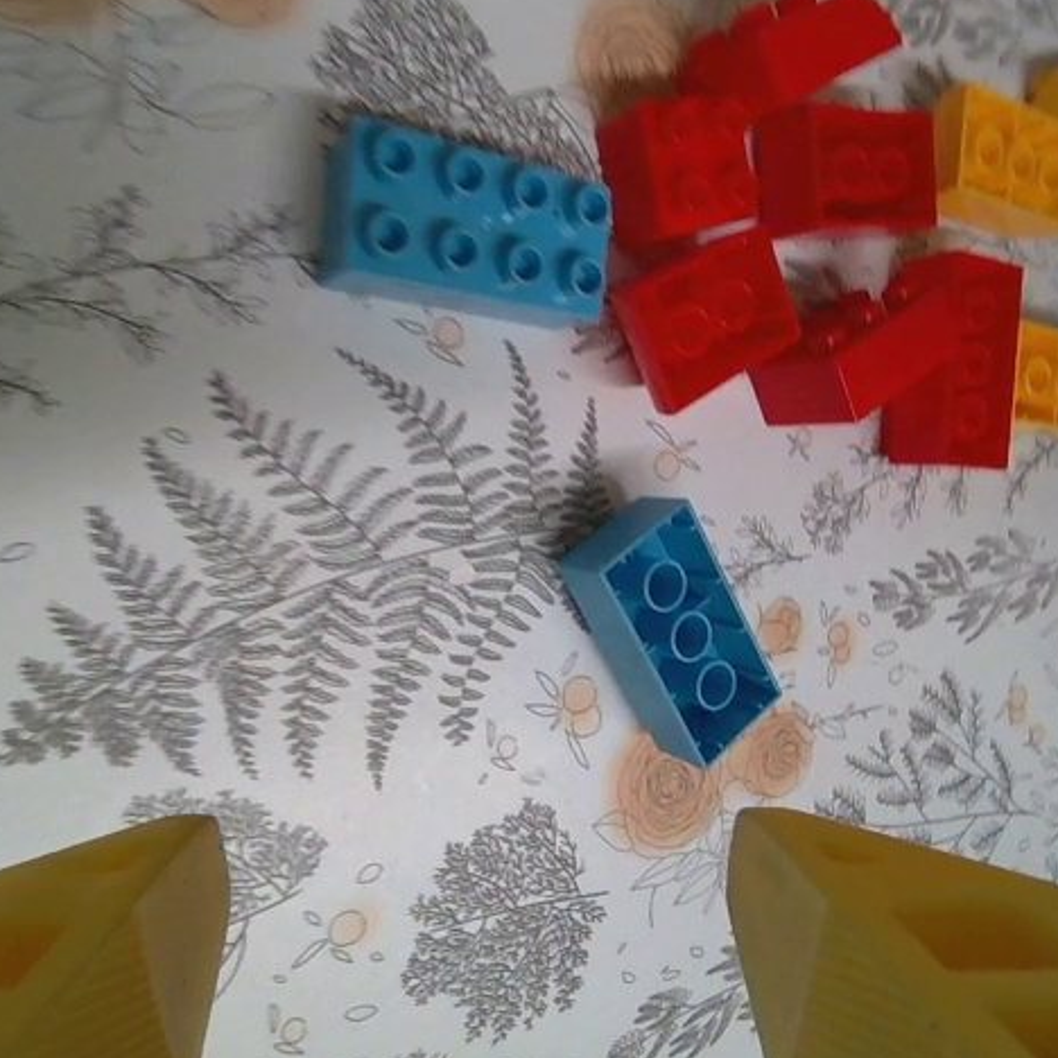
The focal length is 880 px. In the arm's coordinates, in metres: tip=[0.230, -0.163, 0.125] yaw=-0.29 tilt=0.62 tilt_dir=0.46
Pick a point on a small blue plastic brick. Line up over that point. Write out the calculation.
Small blue plastic brick: pixel (647, 584)
Spot straight below the gripper: (239, 669)
Gap right in the image ≈ 0.100 m
Gap up in the image ≈ 0.014 m
Image right, in the arm's axes = (cos(yaw), sin(yaw)) = (cos(-0.29), sin(-0.29)) = (0.958, -0.286)
Image up, in the arm's axes = (-sin(yaw), cos(yaw)) = (0.286, 0.958)
Move = gap right * image right + gap up * image up = 0.100 * (0.958, -0.286) + 0.014 * (0.286, 0.958) = (0.100, -0.015) m
New position = tip + move = (0.230, -0.163) + (0.100, -0.015) = (0.330, -0.178) m
Length of the move = sqrt(0.100^2 + (-0.015)^2) = 0.101 m
Lined up to begin with (within 0.02 m)? 0.101 >= 0.02, so no
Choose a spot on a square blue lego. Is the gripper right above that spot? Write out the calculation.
Square blue lego: pixel (441, 222)
Spot straight below the gripper: (239, 669)
Gap right in the image ≈ 0.040 m
Gap up in the image ≈ 0.096 m
Image right, in the arm's axes = (cos(yaw), sin(yaw)) = (cos(-0.29), sin(-0.29)) = (0.958, -0.286)
Image up, in the arm's axes = (-sin(yaw), cos(yaw)) = (0.286, 0.958)
Move = gap right * image right + gap up * image up = 0.040 * (0.958, -0.286) + 0.096 * (0.286, 0.958) = (0.066, 0.081) m
New position = tip + move = (0.230, -0.163) + (0.066, 0.081) = (0.296, -0.082) m
Length of the move = sqrt(0.066^2 + 0.081^2) = 0.104 m
Lined up (within 0.02 m)? 0.104 >= 0.02, so no
